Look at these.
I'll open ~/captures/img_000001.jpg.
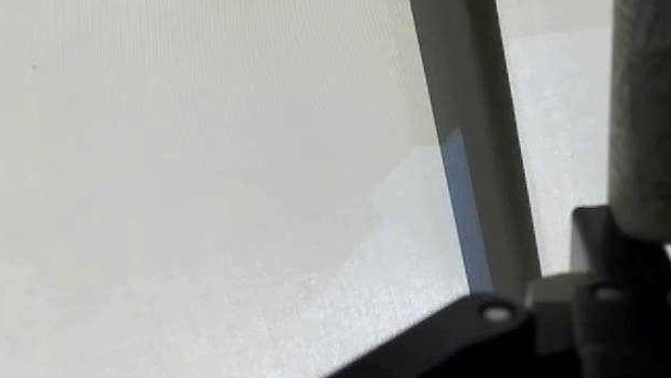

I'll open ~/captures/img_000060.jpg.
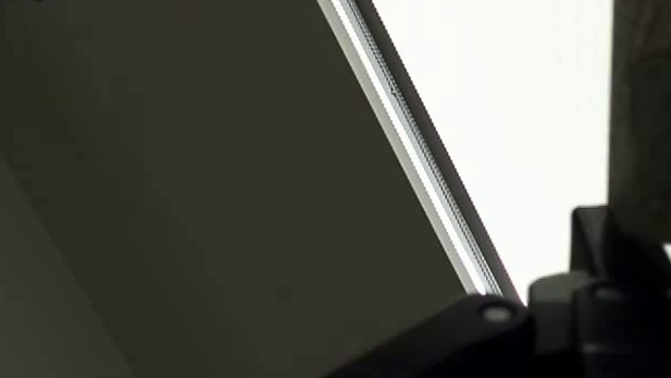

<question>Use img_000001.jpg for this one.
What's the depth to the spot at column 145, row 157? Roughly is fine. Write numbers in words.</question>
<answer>ninety-two centimetres</answer>
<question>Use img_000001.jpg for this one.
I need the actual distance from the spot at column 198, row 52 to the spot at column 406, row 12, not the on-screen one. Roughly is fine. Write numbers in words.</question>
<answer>twenty-three centimetres</answer>
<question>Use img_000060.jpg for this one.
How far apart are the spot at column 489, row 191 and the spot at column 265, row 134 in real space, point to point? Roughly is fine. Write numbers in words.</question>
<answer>thirty-two centimetres</answer>
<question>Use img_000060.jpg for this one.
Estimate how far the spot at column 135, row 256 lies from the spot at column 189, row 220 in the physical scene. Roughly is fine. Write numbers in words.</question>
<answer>thirteen centimetres</answer>
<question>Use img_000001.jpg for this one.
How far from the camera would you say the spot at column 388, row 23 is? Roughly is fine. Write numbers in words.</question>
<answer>ninety-one centimetres</answer>
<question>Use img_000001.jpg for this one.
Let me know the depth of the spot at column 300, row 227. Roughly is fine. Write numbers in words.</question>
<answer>ninety-seven centimetres</answer>
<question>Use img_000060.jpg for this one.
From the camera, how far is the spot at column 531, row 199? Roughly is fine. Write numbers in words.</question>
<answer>one hundred four centimetres</answer>
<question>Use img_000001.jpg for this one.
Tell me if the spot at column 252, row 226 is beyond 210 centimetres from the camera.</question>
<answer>no</answer>
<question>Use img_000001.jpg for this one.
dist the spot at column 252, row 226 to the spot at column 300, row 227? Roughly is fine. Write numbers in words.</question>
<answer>six centimetres</answer>
